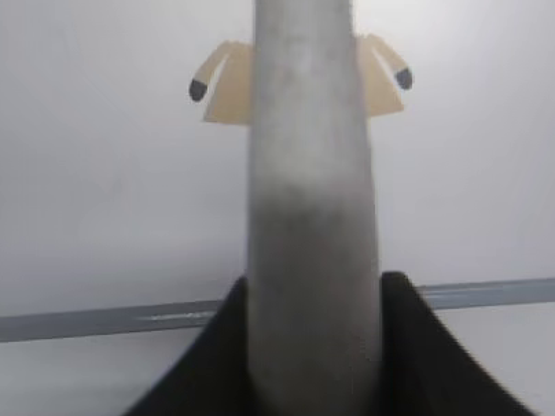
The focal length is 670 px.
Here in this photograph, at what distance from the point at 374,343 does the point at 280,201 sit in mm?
24

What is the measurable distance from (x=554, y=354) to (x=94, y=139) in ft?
0.527

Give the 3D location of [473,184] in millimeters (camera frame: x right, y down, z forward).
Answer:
(60, -7, 203)

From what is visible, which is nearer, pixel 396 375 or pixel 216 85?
pixel 396 375

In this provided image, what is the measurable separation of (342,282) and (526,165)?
13.4cm

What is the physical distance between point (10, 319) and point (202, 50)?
0.103m

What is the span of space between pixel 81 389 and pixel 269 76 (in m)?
0.167

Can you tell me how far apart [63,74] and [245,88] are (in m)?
0.055

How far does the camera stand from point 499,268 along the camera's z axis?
0.206 meters

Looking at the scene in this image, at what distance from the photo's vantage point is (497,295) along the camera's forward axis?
8.16 inches

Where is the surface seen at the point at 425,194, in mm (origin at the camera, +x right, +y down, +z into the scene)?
(45, -4, 204)

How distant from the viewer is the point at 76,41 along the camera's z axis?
0.679 feet

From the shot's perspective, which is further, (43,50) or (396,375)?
(43,50)

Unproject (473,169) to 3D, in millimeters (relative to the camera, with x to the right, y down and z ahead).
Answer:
(60, -12, 202)

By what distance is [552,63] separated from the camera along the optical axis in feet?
0.643

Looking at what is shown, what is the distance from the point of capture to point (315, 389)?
87mm

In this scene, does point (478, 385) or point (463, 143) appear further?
point (463, 143)

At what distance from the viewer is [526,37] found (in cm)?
19.5

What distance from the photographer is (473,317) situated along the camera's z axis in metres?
0.216

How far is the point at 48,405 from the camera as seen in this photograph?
228 mm

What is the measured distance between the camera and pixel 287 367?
88 mm
